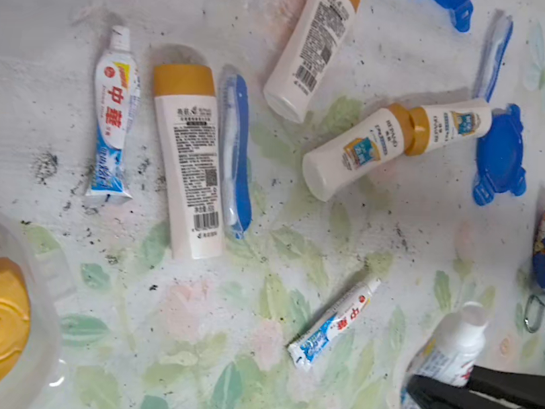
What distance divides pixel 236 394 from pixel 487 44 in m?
0.442

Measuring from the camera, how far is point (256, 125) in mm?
348

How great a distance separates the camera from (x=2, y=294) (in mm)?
152

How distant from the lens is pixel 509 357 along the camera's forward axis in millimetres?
572

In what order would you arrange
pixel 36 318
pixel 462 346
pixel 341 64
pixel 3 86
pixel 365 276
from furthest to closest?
pixel 365 276 > pixel 341 64 > pixel 3 86 > pixel 462 346 > pixel 36 318

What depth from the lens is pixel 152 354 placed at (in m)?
0.308

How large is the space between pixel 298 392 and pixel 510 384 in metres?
0.219

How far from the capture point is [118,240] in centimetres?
29.4

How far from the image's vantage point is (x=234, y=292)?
0.343m

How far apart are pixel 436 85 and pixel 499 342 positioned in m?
0.317

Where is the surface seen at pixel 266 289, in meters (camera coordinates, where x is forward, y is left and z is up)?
(0.358, 0.005, -0.064)

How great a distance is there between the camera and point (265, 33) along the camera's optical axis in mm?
350

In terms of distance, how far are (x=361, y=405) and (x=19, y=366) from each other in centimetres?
34.4

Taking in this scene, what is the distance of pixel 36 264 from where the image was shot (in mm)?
268

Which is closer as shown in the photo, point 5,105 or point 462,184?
point 5,105

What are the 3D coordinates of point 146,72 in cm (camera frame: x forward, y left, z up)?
(30.0, 8.1, 7.9)

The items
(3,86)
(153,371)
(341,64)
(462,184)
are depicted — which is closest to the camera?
(3,86)

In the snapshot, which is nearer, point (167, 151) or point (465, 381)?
point (465, 381)

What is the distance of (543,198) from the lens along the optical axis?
0.603 meters

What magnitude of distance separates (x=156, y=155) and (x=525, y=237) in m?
0.496

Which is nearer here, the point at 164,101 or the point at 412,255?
the point at 164,101

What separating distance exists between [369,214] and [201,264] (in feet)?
0.565

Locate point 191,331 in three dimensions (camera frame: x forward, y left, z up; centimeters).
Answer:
(32.4, 5.8, -8.6)
